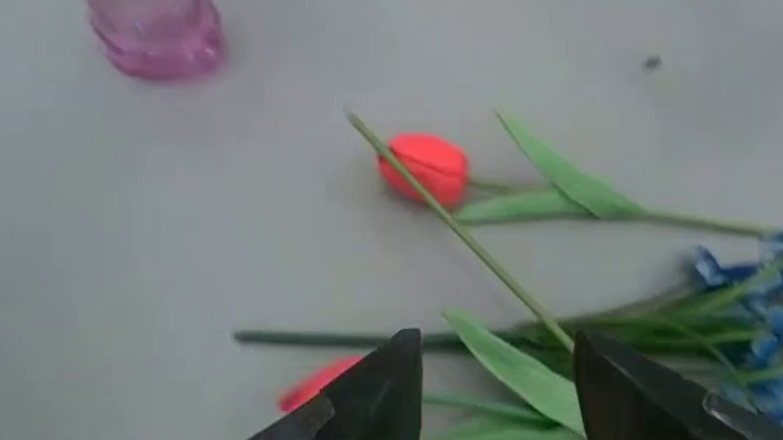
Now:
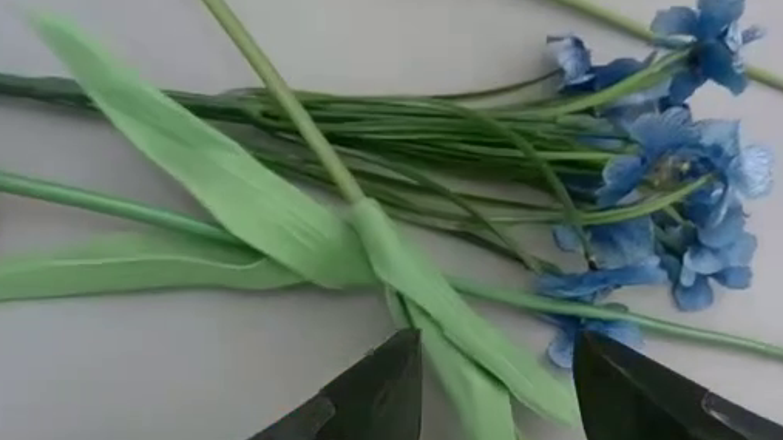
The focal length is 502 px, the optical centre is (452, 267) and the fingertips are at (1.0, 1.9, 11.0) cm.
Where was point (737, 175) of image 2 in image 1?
out of view
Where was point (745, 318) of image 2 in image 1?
out of view
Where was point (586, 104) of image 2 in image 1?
[725, 299]
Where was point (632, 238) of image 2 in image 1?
[780, 386]
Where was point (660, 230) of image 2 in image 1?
out of view
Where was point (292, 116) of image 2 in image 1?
[559, 337]
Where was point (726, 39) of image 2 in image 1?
out of view
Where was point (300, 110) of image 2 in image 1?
[562, 332]
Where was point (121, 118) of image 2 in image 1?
[484, 358]
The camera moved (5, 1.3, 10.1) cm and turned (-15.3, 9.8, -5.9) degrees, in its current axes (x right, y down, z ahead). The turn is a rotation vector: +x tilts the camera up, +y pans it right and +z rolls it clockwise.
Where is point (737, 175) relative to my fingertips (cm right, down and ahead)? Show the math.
Match in image 1: out of view, so can't triangulate
Estimated depth ~ 15.0 cm
Right of the camera = (x - centre x) * depth / focal length = (737 - 452) * 15.0 / 502 = 8.5 cm
Down from the camera = (y - centre y) * depth / focal length = (175 - 267) * 15.0 / 502 = -2.7 cm
From the fingertips = (right, down, depth) - fingertips = (8.5, -2.7, 15.0) - (1.0, 1.9, 11.0) = (7.5, -4.6, 4.0) cm
Would the fingertips close on that exact spot? no
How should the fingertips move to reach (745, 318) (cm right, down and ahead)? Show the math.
Match in image 1: out of view, so can't triangulate
Estimated depth ~ 19.5 cm
Right of the camera = (x - centre x) * depth / focal length = (745 - 452) * 19.5 / 502 = 11.4 cm
Down from the camera = (y - centre y) * depth / focal length = (318 - 267) * 19.5 / 502 = 2.0 cm
From the fingertips = (right, down, depth) - fingertips = (11.4, 2.0, 19.5) - (1.0, 1.9, 11.0) = (10.4, 0.1, 8.5) cm
Would the fingertips close on that exact spot? no
